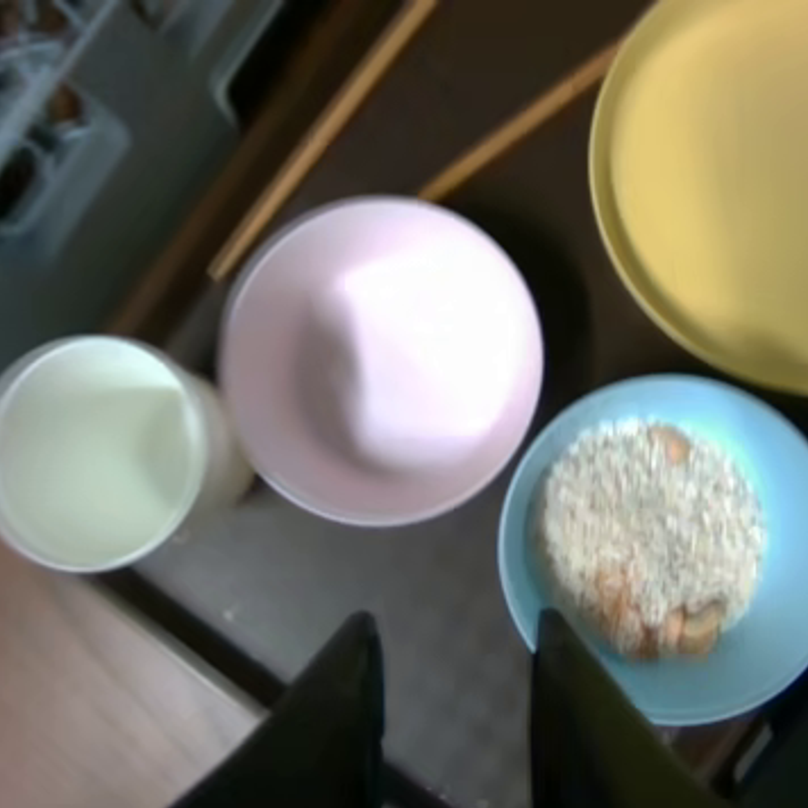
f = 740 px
(1) I want a half-size crop that includes the part of the light blue bowl @ (675, 548). Which half do I discard, left or right?
Solution: left
(2) Is the pixel column number of the small white cup @ (91, 455) lower than that of the image's centre column?
Solution: yes
(3) If this photo were rotated 90 degrees clockwise, would the light blue bowl @ (675, 548) end up nearer the bottom or top?
Solution: bottom
